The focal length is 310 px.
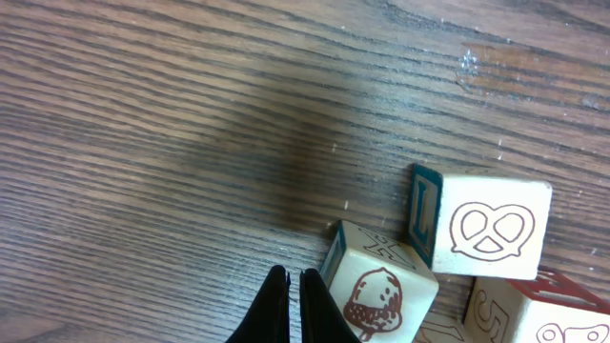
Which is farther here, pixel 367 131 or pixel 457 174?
pixel 367 131

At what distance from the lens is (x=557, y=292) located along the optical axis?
0.097 m

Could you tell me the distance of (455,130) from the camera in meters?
0.113

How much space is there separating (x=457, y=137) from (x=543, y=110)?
0.101ft

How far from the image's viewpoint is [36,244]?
0.430 ft

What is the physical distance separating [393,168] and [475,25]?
0.188ft

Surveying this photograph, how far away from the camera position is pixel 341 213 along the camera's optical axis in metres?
0.120

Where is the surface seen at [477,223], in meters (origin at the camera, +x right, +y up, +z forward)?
(0.050, -0.015, 0.087)

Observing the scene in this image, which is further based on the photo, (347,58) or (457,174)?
(347,58)

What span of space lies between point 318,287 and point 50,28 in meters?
0.137

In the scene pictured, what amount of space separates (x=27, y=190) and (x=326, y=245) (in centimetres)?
12.6

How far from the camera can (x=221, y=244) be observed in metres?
0.125

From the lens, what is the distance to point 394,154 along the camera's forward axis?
0.379 feet

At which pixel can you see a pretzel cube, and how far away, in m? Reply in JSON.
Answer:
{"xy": [486, 229], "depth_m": 0.087}

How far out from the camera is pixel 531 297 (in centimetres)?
9.2

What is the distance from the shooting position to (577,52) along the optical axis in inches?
4.18

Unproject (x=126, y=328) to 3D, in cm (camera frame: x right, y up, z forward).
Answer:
(-7.7, -6.9, 13.4)

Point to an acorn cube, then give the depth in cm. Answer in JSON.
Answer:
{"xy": [381, 285], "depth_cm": 9.0}

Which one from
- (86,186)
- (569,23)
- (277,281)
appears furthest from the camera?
(86,186)
